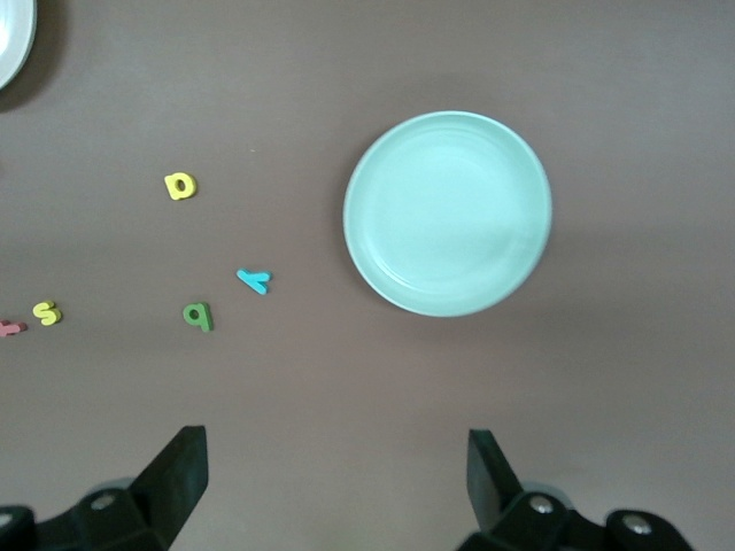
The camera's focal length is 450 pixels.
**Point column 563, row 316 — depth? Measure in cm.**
48.4

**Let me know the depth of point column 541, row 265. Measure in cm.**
46.7

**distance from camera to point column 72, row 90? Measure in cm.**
41.3

